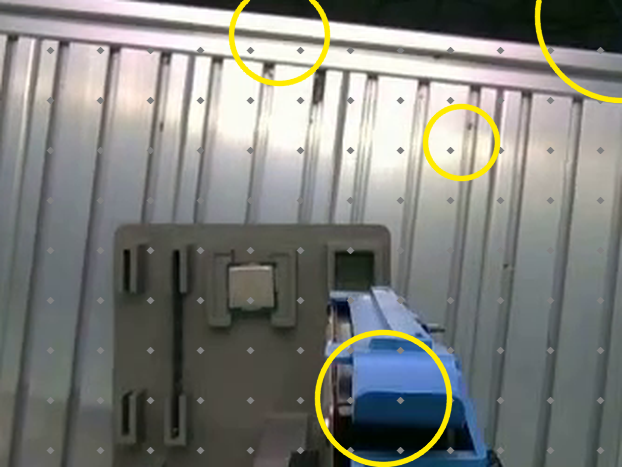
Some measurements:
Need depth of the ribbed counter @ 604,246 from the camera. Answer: 559 millimeters
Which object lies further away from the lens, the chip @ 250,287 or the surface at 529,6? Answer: the surface at 529,6
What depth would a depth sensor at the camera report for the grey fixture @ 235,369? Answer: 561 millimeters
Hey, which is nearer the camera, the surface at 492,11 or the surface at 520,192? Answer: the surface at 520,192
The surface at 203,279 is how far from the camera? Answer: 558 millimeters
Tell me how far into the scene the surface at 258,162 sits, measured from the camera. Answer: 567 millimeters
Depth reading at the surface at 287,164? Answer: 566 millimeters
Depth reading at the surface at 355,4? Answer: 1392 millimeters
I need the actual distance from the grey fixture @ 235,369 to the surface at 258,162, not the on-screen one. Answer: 157 millimeters
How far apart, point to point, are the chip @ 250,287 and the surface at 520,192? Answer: 218 millimeters
